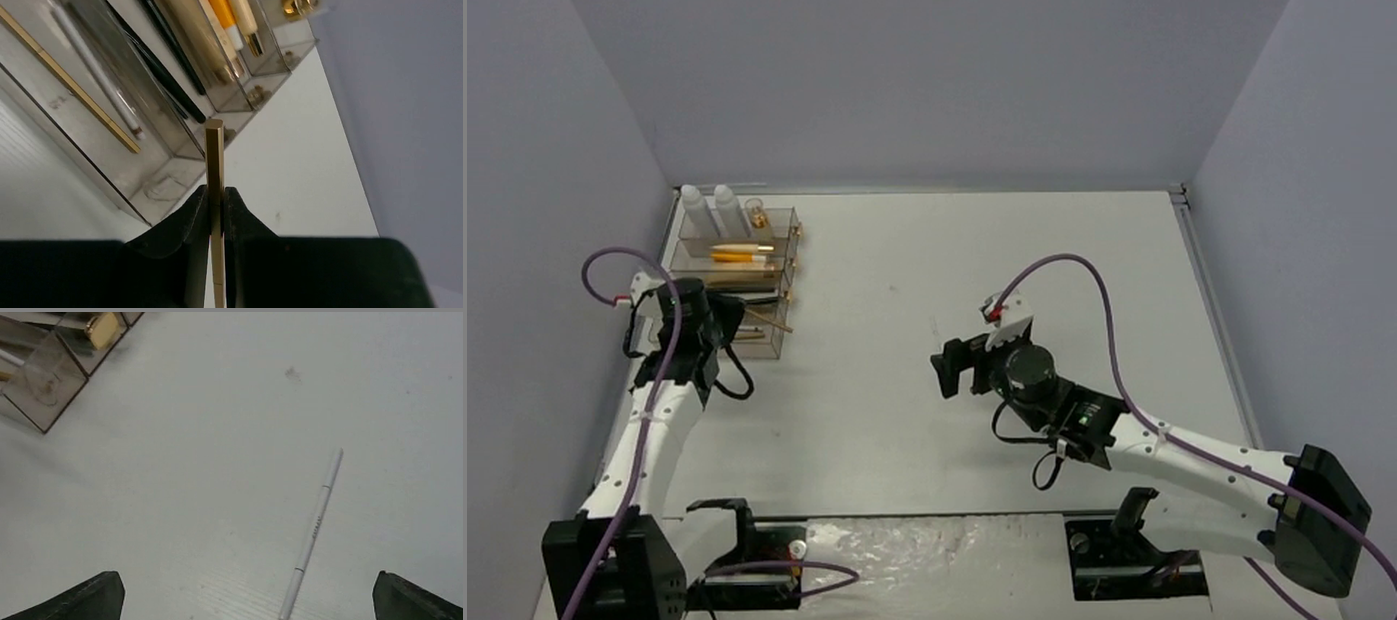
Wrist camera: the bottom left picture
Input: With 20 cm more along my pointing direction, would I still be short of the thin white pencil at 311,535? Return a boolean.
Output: false
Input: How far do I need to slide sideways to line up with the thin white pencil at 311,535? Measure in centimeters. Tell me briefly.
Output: Maybe 5.1 cm right.
